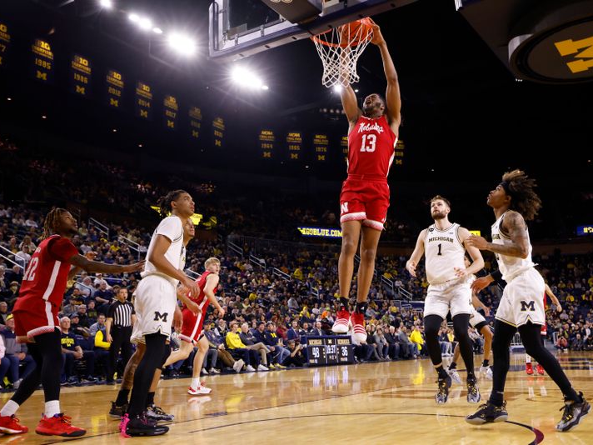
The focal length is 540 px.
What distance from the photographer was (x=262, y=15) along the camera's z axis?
5798mm

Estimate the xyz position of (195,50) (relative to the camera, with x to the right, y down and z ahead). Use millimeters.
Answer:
(-3921, -6672, 21021)

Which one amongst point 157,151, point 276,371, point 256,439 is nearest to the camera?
point 256,439

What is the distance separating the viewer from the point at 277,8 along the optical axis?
16.9ft

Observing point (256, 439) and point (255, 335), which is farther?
point (255, 335)

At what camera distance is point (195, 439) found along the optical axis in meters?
4.50

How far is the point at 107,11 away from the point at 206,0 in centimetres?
386

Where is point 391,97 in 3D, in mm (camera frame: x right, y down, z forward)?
(920, -1200, 5186)

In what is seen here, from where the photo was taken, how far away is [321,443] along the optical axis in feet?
13.7

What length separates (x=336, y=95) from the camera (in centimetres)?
2762

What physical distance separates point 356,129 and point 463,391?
15.6ft

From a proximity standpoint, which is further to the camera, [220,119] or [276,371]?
[220,119]

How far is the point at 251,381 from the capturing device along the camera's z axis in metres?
10.7

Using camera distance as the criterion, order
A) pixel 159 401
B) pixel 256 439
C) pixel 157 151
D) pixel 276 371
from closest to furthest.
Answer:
pixel 256 439 → pixel 159 401 → pixel 276 371 → pixel 157 151

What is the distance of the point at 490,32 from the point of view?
580 centimetres

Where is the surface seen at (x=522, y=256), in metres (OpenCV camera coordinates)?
(2.10, 0.31, 4.97)

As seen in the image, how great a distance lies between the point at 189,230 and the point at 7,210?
13.2 m

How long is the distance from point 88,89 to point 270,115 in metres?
11.3

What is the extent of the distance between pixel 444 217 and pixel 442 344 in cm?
1478

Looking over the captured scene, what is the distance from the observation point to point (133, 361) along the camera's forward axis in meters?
6.03

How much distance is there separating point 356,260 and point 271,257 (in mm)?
5808

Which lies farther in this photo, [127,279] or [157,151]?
[157,151]

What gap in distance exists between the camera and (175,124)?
85.3ft
